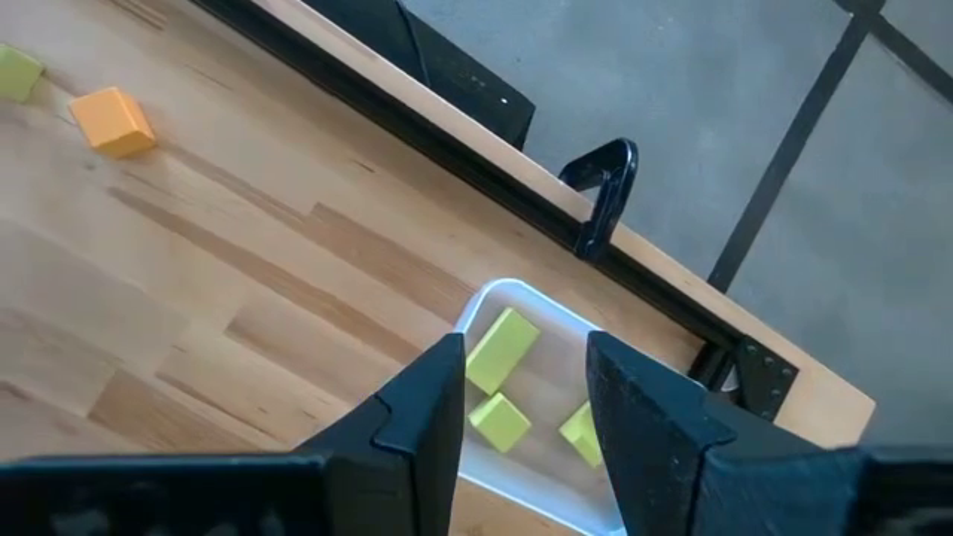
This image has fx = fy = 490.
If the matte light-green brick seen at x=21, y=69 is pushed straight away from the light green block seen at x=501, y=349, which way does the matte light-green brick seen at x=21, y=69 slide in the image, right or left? left
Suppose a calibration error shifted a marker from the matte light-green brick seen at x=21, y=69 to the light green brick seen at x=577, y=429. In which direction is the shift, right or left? right
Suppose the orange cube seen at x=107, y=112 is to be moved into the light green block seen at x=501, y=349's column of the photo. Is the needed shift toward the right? yes
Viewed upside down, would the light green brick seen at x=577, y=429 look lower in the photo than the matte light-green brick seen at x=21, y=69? no
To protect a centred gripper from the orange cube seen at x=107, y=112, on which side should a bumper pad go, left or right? left
